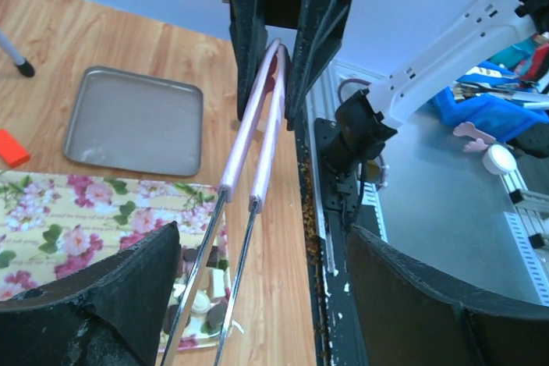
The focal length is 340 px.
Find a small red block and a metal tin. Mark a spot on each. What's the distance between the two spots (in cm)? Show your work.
Small red block: at (1, 140), depth ≈ 41.5 cm
Metal tin: at (134, 132), depth ≈ 50.2 cm
Gap in the image plane ≈ 13.6 cm
Depth gap = 50.2 − 41.5 = 8.7 cm
Distance = √(gap in the image plane² + depth gap²) = √(13.6² + 8.7²) = 16.1 cm
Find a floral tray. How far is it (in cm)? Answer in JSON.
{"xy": [42, 222], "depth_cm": 39.3}
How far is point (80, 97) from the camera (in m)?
0.496
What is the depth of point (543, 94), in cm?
81.1
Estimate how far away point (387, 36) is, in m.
0.746
